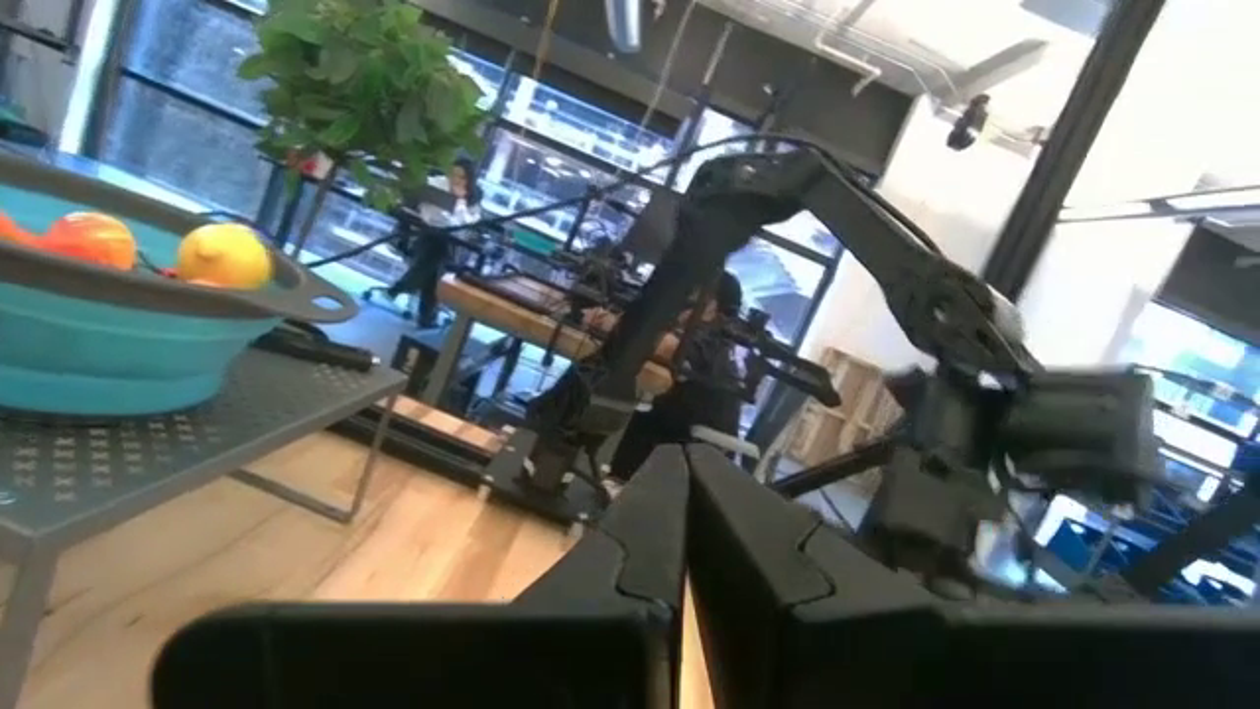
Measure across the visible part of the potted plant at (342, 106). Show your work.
Physical size ≈ 17.6 cm
Edges: (261, 134), (455, 69)
Size in pixels = √((455 − 261)² + (134 − 69)²) = 205 px
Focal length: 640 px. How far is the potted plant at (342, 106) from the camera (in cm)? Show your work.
Depth = focal length × physical size ÷ size in pixels = 640 × 17.6 ÷ 205 = 54.9 cm
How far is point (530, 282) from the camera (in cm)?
243.6
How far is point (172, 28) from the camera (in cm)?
426.2
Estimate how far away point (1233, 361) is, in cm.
370.2
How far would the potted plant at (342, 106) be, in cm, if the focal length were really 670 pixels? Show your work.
Depth = focal length × physical size ÷ size in pixels = 670 × 17.6 ÷ 205 = 57.5 cm
